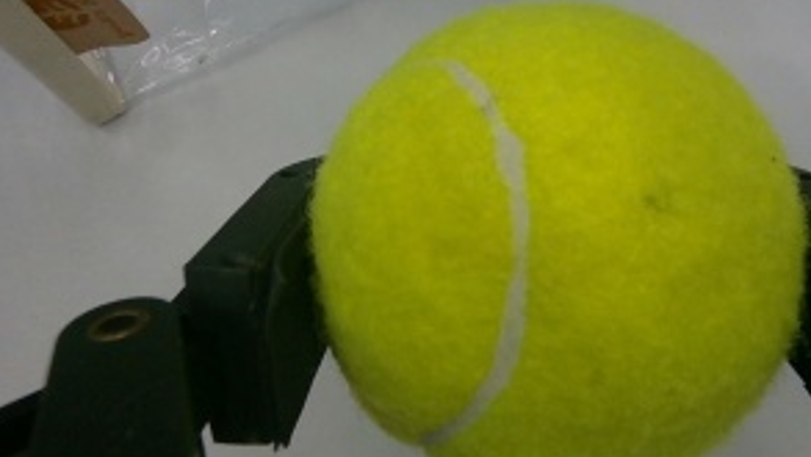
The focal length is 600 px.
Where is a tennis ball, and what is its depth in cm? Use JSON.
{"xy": [557, 211], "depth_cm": 6.1}
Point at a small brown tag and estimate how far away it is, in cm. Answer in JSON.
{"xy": [76, 4], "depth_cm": 13.3}
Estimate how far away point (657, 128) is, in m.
0.065
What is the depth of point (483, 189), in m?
0.062
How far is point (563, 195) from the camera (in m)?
0.061
